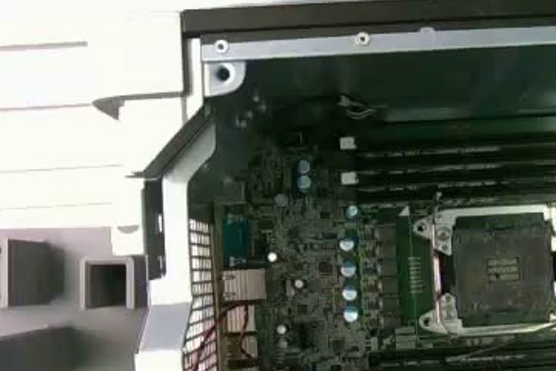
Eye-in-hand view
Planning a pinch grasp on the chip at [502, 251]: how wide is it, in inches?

Around 2in across.

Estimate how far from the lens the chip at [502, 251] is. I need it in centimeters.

It's 36cm away.

